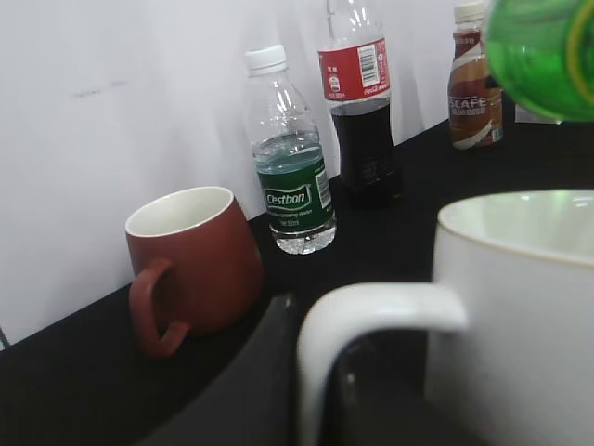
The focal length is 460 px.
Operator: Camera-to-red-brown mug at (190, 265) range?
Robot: 6.4 inches
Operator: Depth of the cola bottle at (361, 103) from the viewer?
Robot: 8.5 inches
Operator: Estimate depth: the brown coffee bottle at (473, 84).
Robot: 9.7 inches
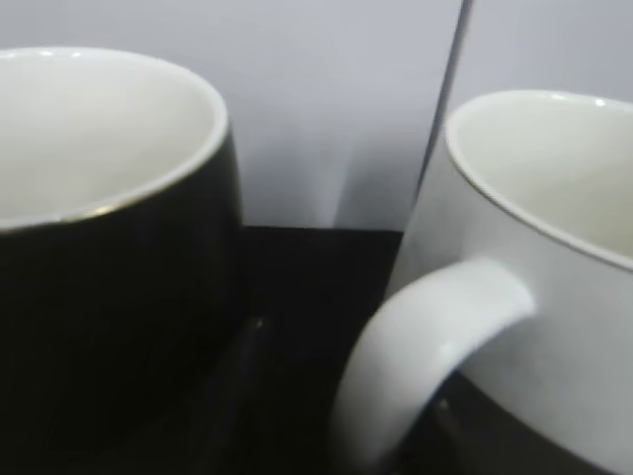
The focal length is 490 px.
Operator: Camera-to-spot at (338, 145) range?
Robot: 8.8 inches
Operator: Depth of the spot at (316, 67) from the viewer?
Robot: 7.9 inches
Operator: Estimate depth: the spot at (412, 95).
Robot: 8.3 inches
